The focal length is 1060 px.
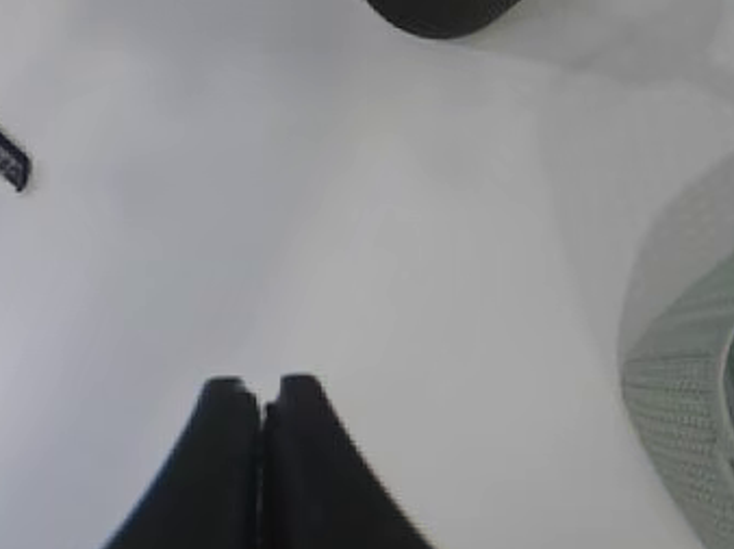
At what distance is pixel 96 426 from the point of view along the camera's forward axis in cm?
40.3

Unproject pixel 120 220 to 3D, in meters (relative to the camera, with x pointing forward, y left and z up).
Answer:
(0.412, 0.097, 0.021)

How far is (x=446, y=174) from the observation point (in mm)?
449

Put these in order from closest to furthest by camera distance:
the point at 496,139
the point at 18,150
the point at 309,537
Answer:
the point at 309,537 → the point at 18,150 → the point at 496,139

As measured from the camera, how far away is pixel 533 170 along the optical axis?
45.9 cm

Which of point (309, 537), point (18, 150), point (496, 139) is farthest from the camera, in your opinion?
point (496, 139)

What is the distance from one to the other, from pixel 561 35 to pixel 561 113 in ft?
0.115

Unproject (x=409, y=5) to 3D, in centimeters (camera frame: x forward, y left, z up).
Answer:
(42.8, -1.7, 10.9)

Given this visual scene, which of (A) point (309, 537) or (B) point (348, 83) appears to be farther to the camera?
(B) point (348, 83)

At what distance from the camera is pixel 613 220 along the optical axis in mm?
466

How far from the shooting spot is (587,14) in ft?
1.550

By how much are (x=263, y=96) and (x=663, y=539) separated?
242 mm

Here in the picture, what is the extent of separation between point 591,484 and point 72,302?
0.725 feet

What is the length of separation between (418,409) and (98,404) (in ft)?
0.414

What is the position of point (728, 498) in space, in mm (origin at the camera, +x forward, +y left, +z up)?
(391, -124, -76)

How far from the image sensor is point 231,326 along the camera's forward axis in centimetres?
42.0

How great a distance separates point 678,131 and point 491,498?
179mm

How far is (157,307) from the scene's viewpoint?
0.413 metres

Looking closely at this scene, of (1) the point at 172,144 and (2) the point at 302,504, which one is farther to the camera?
(1) the point at 172,144

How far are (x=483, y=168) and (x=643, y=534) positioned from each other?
0.161 metres

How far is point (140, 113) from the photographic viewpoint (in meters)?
0.418

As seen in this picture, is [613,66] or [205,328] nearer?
[205,328]

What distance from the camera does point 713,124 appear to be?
0.483 m
